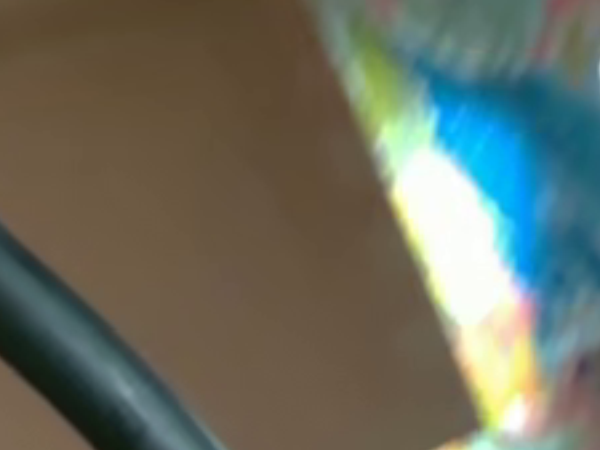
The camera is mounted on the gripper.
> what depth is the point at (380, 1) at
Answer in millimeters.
It's 2555 millimeters away.
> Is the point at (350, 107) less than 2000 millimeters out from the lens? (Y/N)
Y
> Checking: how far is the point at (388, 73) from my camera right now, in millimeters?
Somewhere near 2527 millimeters.
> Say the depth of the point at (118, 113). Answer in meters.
Looks like 1.031 meters.
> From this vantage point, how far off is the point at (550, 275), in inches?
96.3 inches or so.
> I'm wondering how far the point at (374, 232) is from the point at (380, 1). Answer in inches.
I'd say 66.2 inches.
